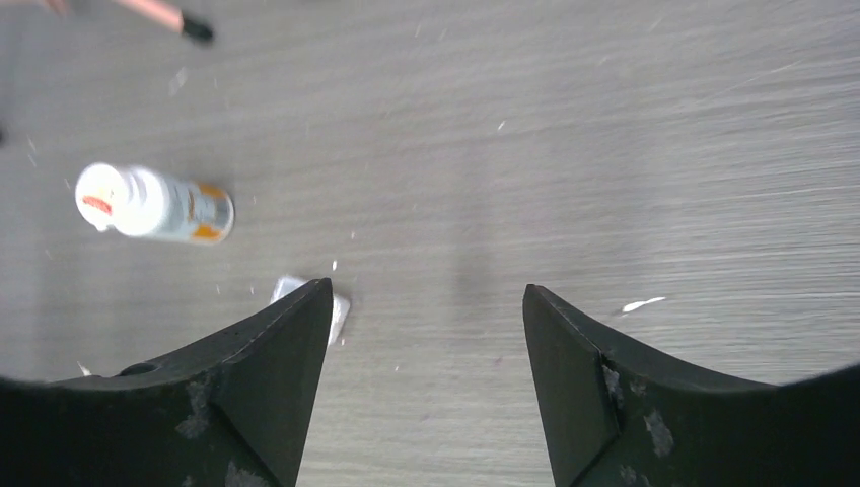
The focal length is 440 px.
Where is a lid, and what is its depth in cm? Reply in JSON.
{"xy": [102, 188], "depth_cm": 29.2}
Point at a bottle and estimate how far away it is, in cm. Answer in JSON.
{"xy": [133, 200], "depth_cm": 30.1}
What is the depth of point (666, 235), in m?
0.301
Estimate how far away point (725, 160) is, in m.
0.295
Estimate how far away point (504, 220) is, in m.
0.328
